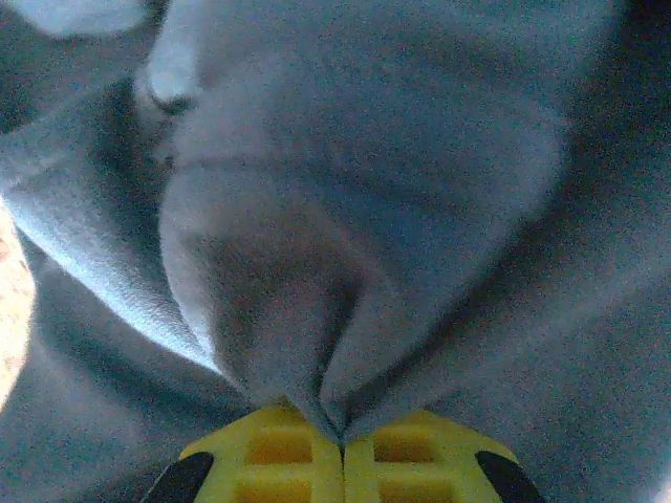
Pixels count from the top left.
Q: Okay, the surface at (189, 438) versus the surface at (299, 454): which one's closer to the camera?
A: the surface at (299, 454)
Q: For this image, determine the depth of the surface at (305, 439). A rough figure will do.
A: 3 in
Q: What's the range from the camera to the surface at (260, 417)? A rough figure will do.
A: 3 in
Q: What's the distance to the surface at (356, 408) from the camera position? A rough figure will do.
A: 3 in
